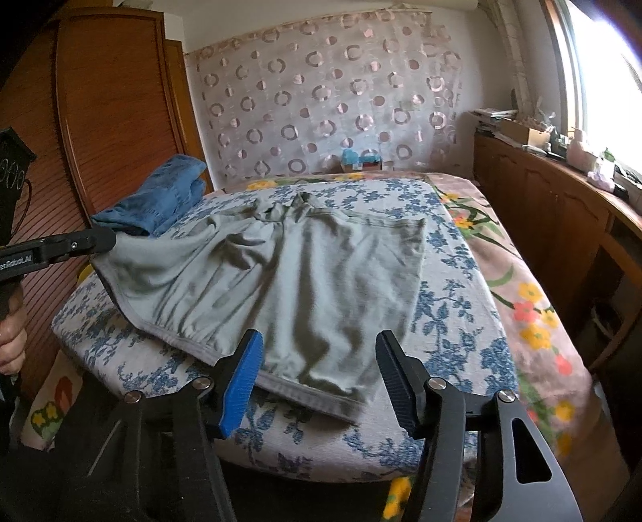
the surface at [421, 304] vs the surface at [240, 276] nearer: surface at [421, 304]
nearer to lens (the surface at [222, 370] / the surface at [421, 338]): surface at [222, 370]
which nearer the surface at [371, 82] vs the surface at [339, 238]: surface at [339, 238]
